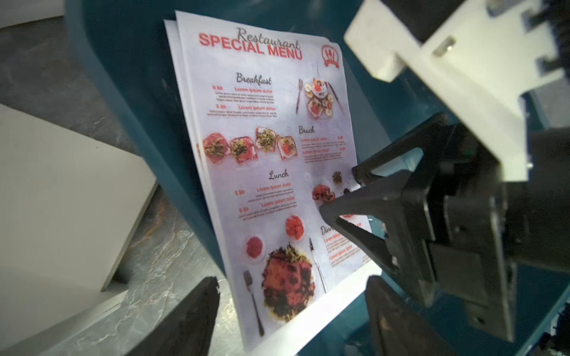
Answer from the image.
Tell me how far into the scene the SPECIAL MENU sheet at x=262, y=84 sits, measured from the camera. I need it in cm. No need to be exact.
16 cm from the camera.

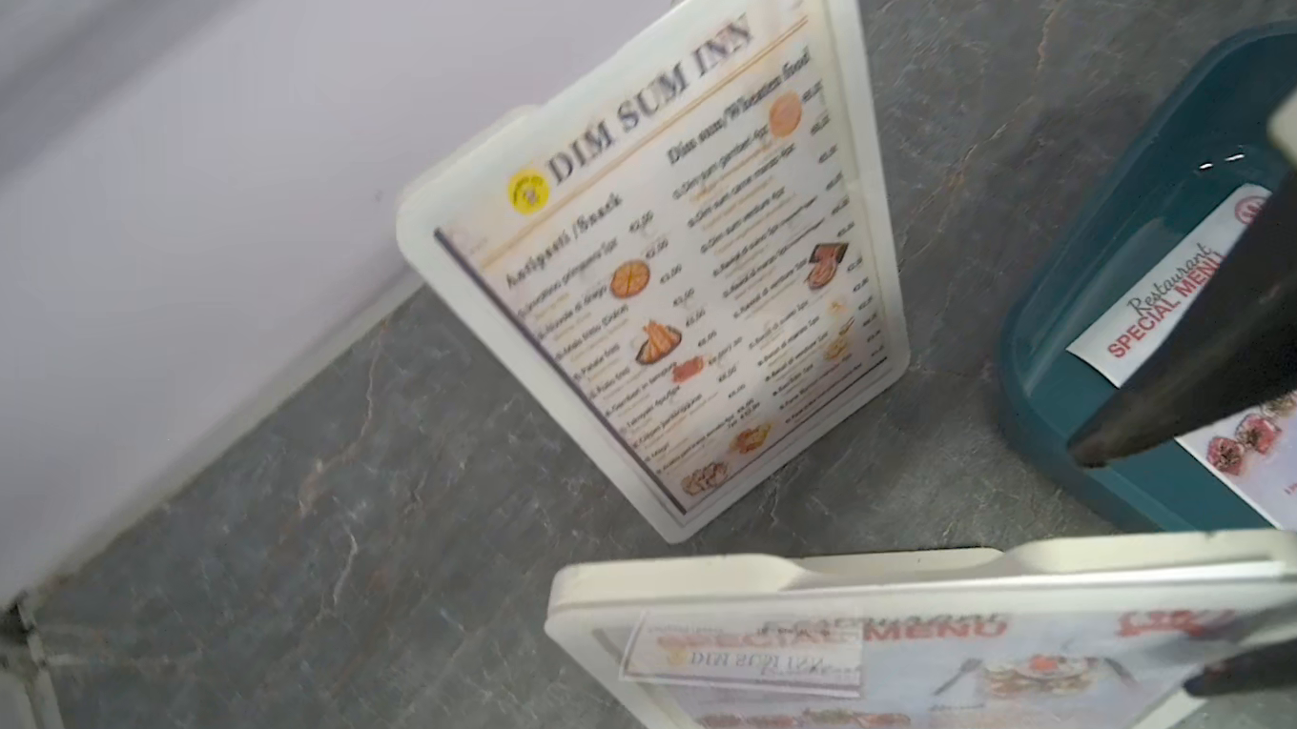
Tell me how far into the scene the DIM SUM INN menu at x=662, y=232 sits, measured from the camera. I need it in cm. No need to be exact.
24 cm from the camera.

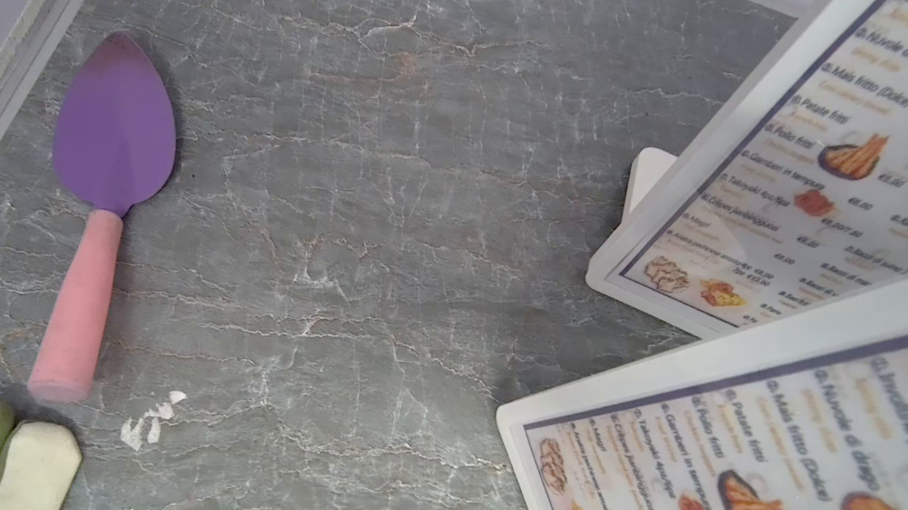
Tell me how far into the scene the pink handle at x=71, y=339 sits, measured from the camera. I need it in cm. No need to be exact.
23 cm from the camera.

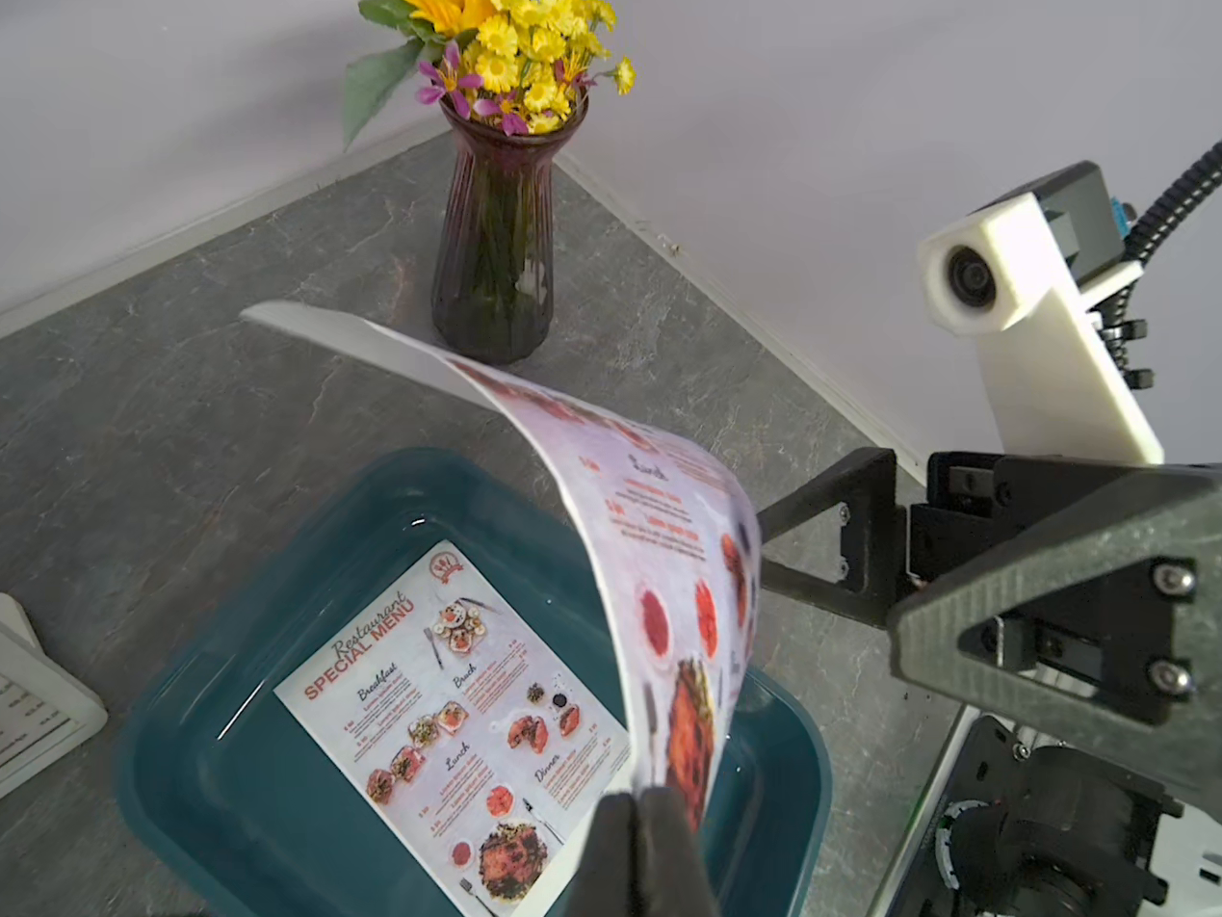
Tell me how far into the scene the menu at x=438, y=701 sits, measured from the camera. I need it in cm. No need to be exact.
43 cm from the camera.

